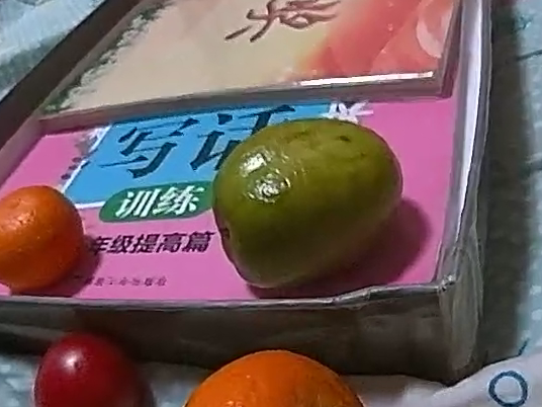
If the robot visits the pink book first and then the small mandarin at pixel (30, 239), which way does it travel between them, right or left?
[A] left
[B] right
A
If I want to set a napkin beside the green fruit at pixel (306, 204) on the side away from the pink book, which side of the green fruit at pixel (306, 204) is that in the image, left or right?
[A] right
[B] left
A
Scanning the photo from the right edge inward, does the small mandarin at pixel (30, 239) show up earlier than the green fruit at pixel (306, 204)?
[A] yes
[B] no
B
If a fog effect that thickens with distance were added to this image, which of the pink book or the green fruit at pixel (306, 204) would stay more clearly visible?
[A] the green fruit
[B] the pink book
A
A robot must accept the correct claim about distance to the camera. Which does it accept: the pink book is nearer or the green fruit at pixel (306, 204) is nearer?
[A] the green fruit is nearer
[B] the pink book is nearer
A
